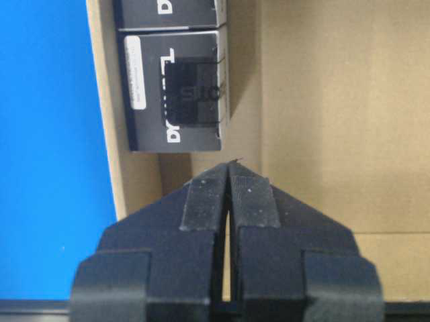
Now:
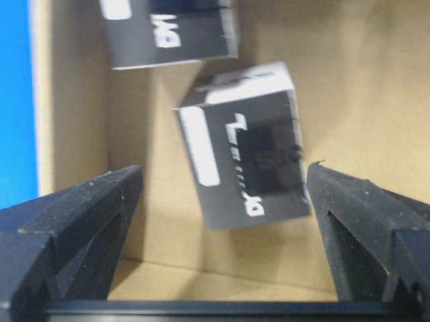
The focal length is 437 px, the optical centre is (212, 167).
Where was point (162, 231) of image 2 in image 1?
hidden
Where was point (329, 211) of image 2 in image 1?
on the gripper
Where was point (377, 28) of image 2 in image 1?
out of view
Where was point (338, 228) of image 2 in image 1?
on the gripper
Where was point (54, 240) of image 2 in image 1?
on the gripper
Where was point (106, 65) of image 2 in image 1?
hidden
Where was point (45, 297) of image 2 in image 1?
on the gripper
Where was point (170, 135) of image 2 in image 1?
hidden
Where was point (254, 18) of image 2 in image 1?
out of view
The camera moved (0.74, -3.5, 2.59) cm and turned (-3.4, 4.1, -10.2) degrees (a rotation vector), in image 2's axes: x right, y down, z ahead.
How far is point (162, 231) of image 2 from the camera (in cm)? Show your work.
Same point in image 1: hidden, so can't triangulate
Estimated depth ≈ 26.7 cm
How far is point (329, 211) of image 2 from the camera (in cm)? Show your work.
Same point in image 1: it moves with the camera, so can't triangulate
Estimated depth ≈ 13.6 cm
